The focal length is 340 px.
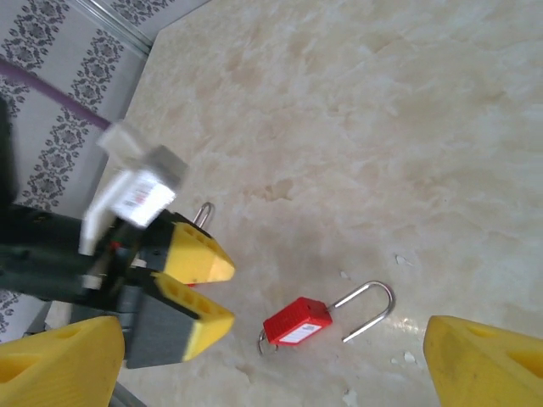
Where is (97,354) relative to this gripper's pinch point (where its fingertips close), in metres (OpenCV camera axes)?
(-0.043, 0.000, -0.014)

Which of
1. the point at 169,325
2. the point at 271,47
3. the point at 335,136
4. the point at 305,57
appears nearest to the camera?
the point at 169,325

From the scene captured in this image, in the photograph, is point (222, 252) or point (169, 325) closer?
point (169, 325)

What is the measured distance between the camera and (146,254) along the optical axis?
267 millimetres

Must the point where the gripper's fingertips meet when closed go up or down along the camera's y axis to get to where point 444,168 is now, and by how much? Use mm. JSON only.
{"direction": "up", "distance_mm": 67}

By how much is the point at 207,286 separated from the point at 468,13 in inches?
15.43

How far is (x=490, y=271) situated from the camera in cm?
23.0

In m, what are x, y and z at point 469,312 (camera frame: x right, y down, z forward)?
(0.138, 0.073, 0.230)

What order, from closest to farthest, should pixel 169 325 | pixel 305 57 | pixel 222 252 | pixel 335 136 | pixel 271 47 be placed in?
pixel 169 325 → pixel 222 252 → pixel 335 136 → pixel 305 57 → pixel 271 47

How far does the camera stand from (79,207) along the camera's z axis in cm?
77.0

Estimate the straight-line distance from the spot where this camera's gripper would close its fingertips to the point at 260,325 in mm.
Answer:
255

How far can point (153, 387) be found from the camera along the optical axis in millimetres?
399

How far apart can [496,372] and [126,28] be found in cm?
97.8

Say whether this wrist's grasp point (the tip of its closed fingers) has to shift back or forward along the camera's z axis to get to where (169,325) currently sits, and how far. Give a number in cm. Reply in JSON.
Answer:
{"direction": "forward", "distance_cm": 10.1}

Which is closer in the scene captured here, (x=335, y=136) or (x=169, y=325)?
(x=169, y=325)

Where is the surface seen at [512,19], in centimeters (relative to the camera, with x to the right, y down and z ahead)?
(20.5, -16.0, 28.2)

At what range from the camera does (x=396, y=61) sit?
34.1 centimetres

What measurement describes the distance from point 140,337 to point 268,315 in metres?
0.159

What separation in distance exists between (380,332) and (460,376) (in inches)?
7.69

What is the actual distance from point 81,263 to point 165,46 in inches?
27.03

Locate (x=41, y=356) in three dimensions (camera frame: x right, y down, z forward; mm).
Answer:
(-47, 31, 68)

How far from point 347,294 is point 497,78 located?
0.719ft

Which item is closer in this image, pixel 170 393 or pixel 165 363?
pixel 165 363

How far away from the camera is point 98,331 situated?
3.16 inches

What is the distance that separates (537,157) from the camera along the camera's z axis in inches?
9.30

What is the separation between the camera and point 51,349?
70 millimetres

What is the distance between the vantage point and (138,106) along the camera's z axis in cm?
73.1
